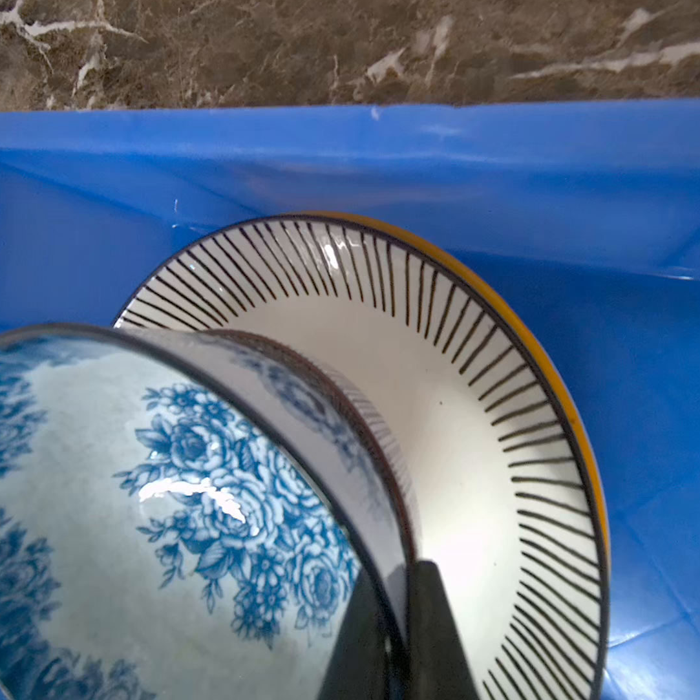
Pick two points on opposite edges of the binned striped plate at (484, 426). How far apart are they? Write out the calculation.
Real size ~ 15.5 cm
Edges: (229, 227), (607, 627)
Apparent size = sqrt((607 - 229)**2 + (627 - 227)**2) = 550 px
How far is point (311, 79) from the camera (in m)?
0.218
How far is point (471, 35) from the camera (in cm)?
18.8
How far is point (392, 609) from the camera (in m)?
0.074
